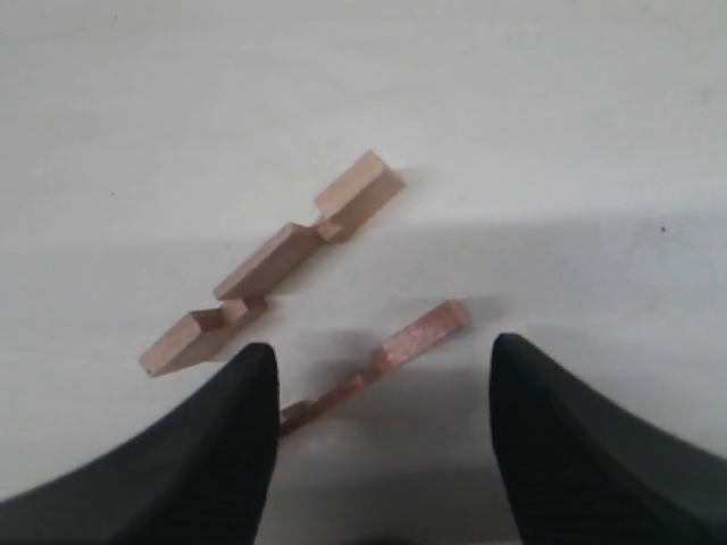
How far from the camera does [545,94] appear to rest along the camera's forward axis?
14.2 cm

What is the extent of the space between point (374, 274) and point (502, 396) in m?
0.05

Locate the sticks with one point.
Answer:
(274, 261)

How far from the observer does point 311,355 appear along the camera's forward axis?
15.1 cm

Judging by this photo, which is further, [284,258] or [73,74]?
[73,74]

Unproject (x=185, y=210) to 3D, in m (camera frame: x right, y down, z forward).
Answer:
(-0.051, -0.012, 0.164)

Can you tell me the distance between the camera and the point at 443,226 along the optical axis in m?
0.15

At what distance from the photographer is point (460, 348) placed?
0.467ft

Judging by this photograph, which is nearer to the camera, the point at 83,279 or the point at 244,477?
the point at 244,477

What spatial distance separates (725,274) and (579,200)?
0.04m

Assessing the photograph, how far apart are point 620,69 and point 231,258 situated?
0.370 ft

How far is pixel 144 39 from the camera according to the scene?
0.17 meters

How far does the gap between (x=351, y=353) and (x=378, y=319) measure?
1.2 cm

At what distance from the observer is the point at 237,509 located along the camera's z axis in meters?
0.09

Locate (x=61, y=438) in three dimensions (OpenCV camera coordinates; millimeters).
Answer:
(-89, 56, 167)

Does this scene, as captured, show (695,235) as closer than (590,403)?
No

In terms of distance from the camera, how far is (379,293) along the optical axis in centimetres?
14.8

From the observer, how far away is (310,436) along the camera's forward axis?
149 mm
